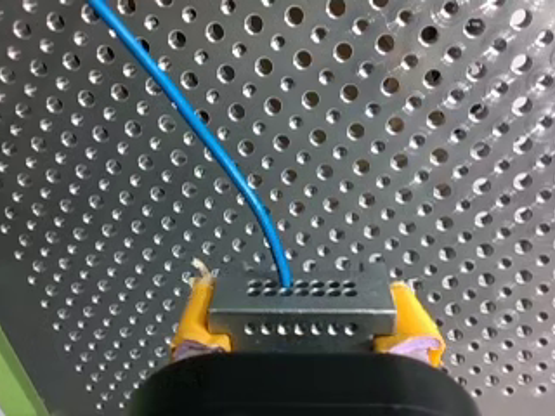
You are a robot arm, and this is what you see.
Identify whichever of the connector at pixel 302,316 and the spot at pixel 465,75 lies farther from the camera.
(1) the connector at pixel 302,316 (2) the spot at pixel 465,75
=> (2)
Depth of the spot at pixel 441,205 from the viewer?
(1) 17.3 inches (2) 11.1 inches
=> (2)
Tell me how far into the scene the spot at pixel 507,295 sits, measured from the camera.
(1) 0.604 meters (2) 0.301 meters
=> (2)
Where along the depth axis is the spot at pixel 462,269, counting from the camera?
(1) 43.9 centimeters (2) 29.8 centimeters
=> (2)
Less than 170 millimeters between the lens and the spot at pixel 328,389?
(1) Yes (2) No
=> (1)
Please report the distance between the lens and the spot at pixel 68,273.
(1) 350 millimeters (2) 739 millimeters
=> (1)
